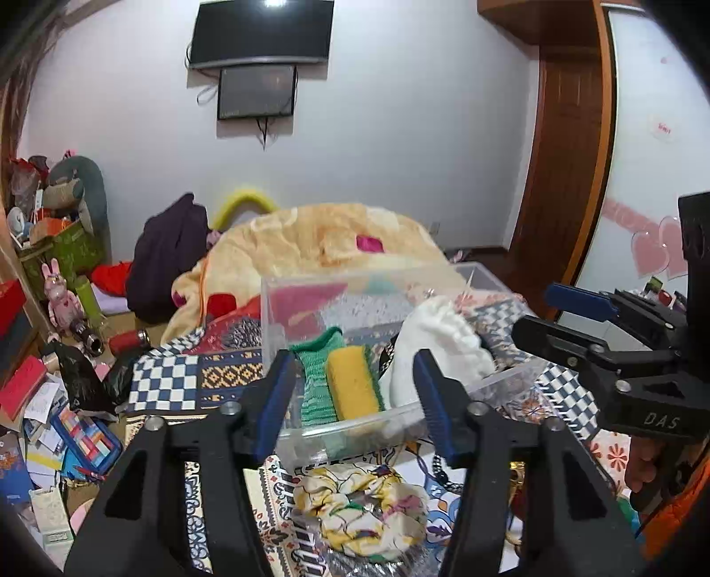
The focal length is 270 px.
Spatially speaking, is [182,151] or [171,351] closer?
[171,351]

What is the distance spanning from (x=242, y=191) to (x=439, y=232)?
143.2 centimetres

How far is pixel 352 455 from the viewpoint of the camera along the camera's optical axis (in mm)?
185

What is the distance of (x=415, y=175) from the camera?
1673 millimetres

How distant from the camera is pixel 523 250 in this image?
82.60 inches

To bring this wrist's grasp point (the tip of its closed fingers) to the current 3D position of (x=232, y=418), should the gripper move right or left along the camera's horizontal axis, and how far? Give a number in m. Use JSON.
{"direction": "left", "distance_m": 0.037}

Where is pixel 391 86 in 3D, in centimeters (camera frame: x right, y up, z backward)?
(21.0, 118.9, -129.7)

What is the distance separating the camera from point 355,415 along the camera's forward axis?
0.538 feet

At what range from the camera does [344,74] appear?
1.187 metres

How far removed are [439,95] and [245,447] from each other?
76.71 inches

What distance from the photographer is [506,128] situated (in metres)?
1.669

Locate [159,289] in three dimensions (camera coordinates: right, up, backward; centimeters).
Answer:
(-53.3, -0.7, -60.5)

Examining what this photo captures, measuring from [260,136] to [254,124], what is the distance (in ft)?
0.246

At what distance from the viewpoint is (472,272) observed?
1.059ft

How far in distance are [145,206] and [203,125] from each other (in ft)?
1.853

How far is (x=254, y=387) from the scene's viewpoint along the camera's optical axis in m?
0.092

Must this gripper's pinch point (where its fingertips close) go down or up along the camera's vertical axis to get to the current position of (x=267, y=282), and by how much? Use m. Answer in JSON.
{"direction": "up", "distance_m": 0.038}

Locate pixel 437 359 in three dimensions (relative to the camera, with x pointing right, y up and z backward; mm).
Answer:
(66, -58, -207)

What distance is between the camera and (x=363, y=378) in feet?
0.595

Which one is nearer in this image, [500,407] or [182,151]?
[500,407]

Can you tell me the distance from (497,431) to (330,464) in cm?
17.0

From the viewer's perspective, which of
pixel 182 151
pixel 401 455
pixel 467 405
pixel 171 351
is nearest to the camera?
pixel 467 405

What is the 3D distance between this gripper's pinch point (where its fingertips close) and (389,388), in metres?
0.088

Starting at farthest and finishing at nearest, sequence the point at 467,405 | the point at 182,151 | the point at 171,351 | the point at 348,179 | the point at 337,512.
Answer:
the point at 348,179
the point at 182,151
the point at 171,351
the point at 337,512
the point at 467,405

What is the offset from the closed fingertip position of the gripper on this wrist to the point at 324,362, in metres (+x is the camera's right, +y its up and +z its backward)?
(-0.028, -0.033, -0.104)

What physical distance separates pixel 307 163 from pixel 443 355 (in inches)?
57.71
